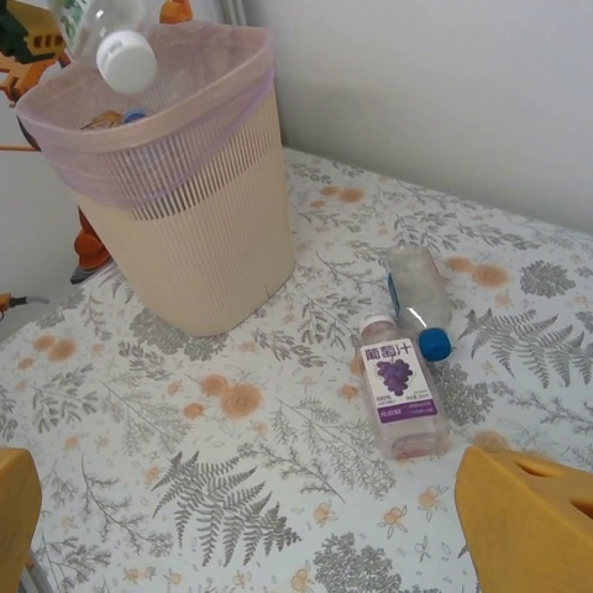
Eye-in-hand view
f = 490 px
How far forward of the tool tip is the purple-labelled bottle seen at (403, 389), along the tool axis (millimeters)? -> Approx. 309 mm.
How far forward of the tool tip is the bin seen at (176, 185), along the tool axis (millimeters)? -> Approx. 398 mm.
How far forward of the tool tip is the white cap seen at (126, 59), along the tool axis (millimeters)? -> Approx. 313 mm.
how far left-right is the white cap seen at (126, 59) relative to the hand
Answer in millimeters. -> 84 mm to the left.
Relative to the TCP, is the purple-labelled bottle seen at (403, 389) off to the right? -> Yes.
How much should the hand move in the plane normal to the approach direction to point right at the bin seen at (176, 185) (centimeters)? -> 6.7 cm to the left and 4.1 cm down.
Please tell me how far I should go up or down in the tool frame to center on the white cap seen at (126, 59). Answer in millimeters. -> 70 mm up.
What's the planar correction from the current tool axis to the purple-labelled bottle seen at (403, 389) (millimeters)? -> 151 mm to the right and 215 mm down.
